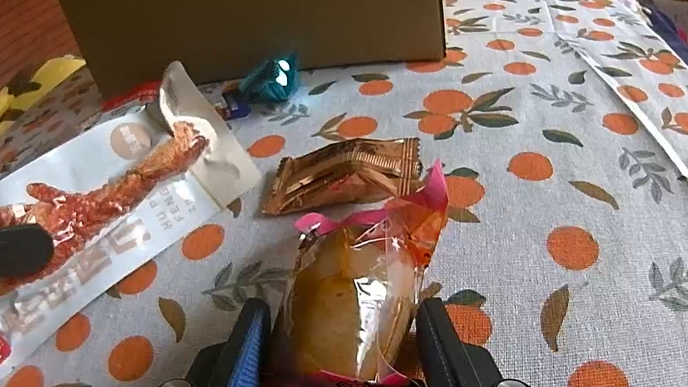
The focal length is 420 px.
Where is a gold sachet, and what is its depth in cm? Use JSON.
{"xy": [347, 173], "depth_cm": 16.8}
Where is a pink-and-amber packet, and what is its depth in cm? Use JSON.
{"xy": [354, 300], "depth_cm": 10.1}
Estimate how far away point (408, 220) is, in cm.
11.8
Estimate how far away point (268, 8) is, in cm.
25.6
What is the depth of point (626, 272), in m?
0.121
